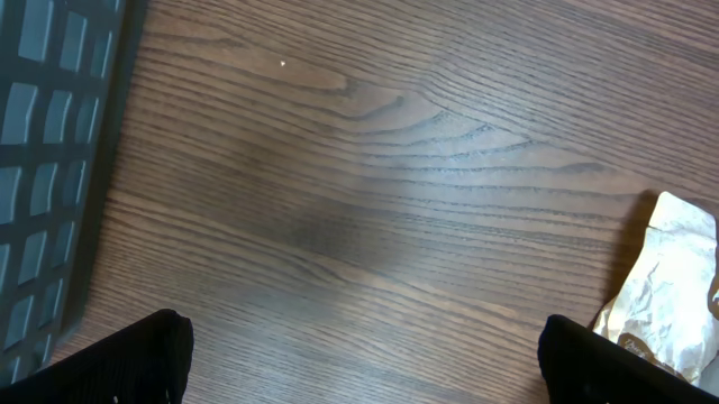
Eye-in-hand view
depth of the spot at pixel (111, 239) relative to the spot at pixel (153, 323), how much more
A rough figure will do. ~18 centimetres
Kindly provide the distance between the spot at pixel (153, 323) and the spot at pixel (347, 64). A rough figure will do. ~21 centimetres
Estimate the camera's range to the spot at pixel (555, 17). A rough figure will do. ~24 centimetres
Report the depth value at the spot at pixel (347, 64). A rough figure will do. ~25 centimetres
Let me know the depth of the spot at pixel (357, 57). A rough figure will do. ~24 centimetres
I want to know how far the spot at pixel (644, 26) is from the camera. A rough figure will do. ~24 centimetres
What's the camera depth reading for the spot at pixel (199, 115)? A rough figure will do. ~25 centimetres
